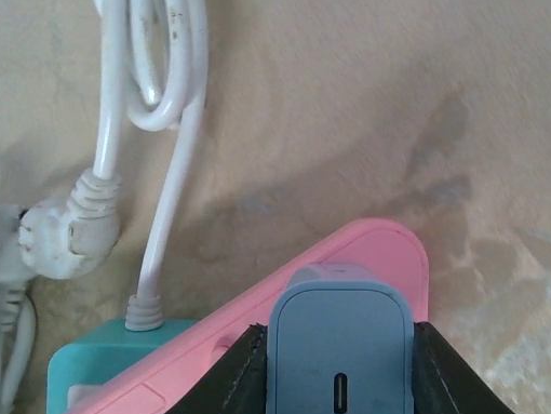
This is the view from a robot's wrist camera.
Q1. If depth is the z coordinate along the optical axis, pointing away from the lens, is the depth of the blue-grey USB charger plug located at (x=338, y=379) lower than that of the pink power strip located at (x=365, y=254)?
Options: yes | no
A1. yes

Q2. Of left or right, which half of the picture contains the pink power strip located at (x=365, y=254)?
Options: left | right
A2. right

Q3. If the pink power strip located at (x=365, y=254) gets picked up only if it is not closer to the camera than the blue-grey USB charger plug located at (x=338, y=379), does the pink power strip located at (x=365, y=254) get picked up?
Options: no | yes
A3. yes

